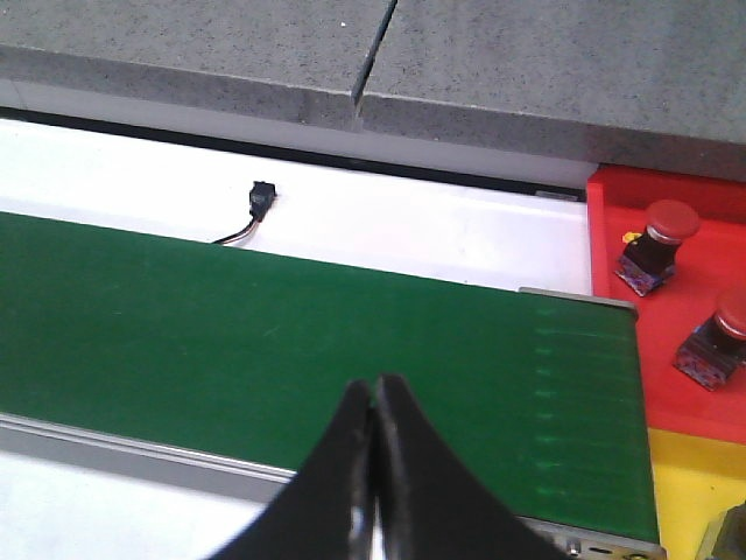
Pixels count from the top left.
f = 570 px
State the position of the red button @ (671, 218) relative to the fingertips of the gripper as x, y, z values in millimeters, with the camera axes being x right, y down, z forward.
[221, -67, 313]

